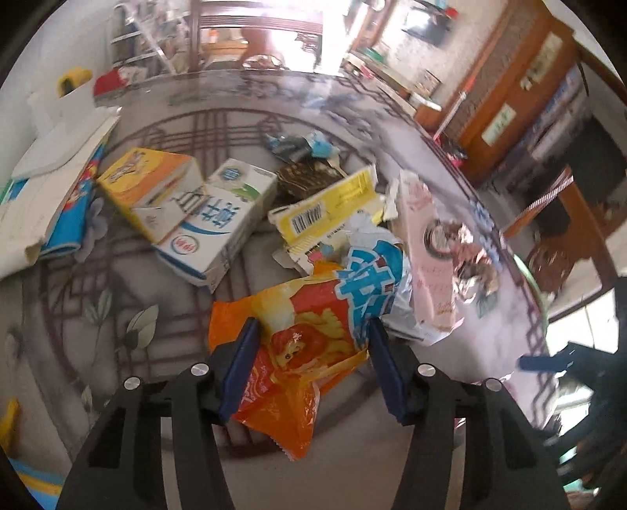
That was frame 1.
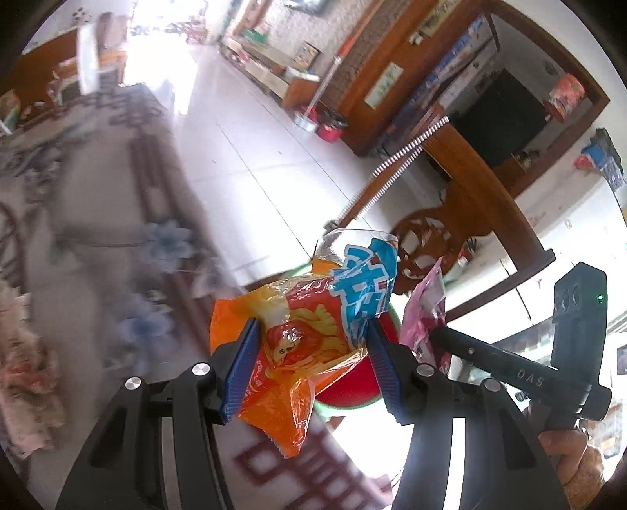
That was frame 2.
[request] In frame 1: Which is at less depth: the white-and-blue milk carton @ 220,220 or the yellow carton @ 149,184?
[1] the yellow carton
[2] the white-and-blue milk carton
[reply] 1
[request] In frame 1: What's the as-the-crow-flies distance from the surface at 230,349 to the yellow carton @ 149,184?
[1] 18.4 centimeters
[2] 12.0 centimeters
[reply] 2
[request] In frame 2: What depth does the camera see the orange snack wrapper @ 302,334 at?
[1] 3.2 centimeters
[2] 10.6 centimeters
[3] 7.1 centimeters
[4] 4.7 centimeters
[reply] 2
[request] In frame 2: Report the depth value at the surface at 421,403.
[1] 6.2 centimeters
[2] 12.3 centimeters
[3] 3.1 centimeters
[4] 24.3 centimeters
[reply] 1
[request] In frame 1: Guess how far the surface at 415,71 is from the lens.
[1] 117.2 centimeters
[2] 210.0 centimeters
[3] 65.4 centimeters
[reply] 2
